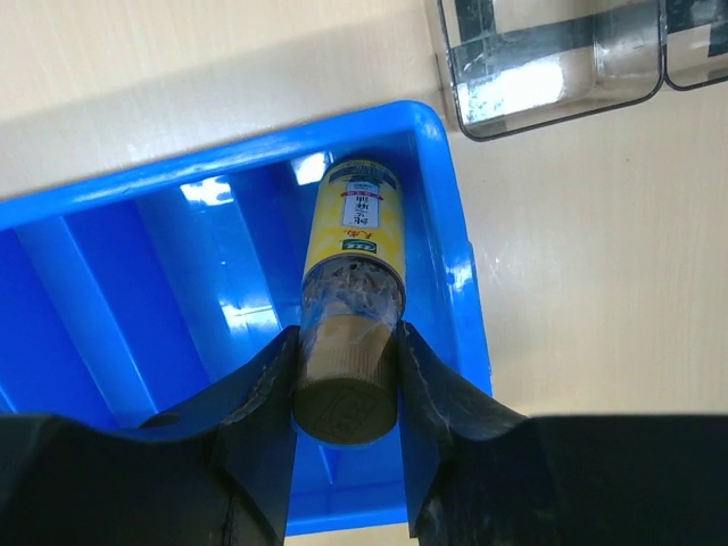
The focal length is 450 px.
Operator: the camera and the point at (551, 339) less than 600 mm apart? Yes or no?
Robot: yes
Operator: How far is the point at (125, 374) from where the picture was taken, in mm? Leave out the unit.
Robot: 302
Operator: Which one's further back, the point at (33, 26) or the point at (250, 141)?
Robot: point at (33, 26)
